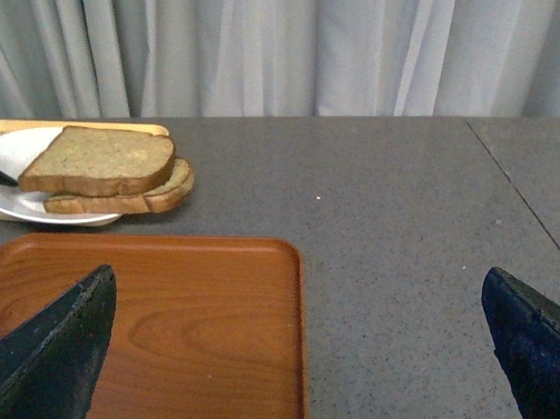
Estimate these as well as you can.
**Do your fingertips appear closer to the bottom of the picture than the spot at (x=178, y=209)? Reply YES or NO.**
YES

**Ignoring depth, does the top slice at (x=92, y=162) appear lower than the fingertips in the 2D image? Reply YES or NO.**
NO

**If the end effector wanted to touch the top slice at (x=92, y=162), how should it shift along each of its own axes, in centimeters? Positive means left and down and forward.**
18.9, 14.9, 33.7

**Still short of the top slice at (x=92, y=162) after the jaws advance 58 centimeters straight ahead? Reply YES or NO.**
NO

